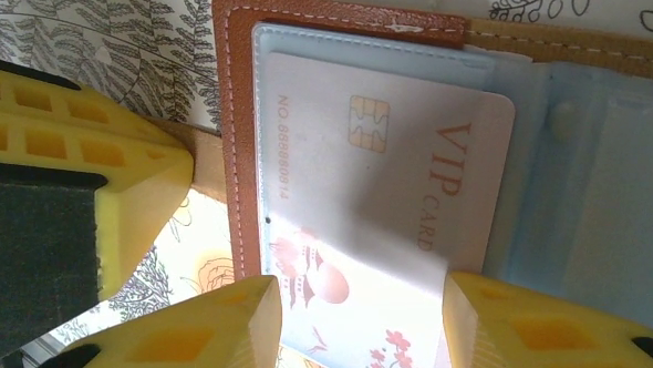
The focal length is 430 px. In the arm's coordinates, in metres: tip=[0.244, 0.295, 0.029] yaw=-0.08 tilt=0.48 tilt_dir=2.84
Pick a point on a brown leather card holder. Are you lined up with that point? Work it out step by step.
Brown leather card holder: at (238, 140)
Spot straight below the gripper: (380, 268)
Offset right in the image ~ -0.040 m
Offset up in the image ~ 0.026 m
Image right, in the arm's axes = (cos(yaw), sin(yaw)) = (cos(-0.08), sin(-0.08)) = (0.997, -0.080)
Image up, in the arm's axes = (-sin(yaw), cos(yaw)) = (0.080, 0.997)
Move = offset right * image right + offset up * image up = -0.040 * (0.997, -0.080) + 0.026 * (0.080, 0.997) = (-0.038, 0.029) m
Target = tip + move = (0.244, 0.295) + (-0.038, 0.029) = (0.206, 0.324) m
Distance to move = sqrt((-0.038)**2 + 0.029**2) = 0.048 m
Lined up (within 0.02 m)? 0.048 >= 0.02, so no
